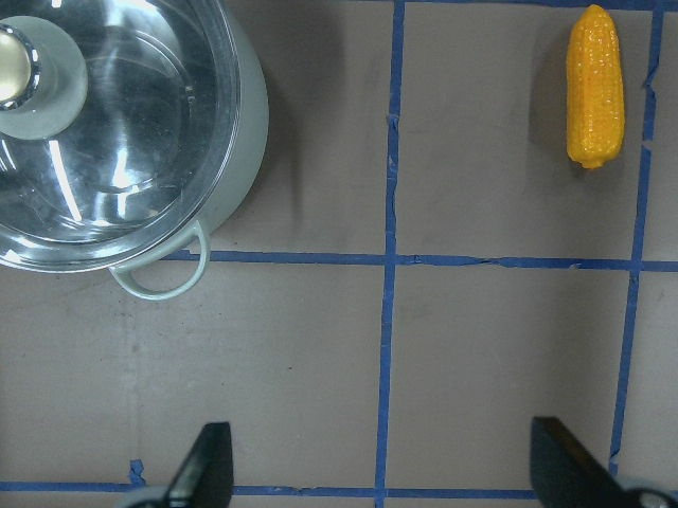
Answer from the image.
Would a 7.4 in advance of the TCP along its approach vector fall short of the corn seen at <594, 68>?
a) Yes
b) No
a)
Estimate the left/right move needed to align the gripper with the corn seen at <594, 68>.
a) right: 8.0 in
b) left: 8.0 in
a)
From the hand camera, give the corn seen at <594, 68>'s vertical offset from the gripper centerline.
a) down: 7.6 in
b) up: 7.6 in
b)
